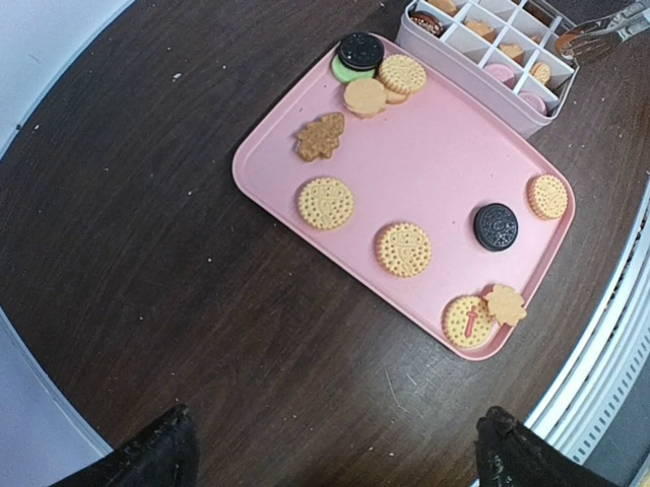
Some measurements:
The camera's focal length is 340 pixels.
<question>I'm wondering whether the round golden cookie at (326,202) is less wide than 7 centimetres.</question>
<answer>Yes.</answer>
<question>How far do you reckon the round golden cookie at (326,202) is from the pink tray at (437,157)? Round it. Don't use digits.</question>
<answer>Twelve centimetres.</answer>
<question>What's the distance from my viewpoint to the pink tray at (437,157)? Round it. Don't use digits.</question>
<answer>Thirty-one centimetres.</answer>
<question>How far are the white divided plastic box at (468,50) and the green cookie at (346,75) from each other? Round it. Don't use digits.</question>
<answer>Thirteen centimetres.</answer>
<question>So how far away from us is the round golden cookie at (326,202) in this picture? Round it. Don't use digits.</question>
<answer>Twenty-nine centimetres.</answer>
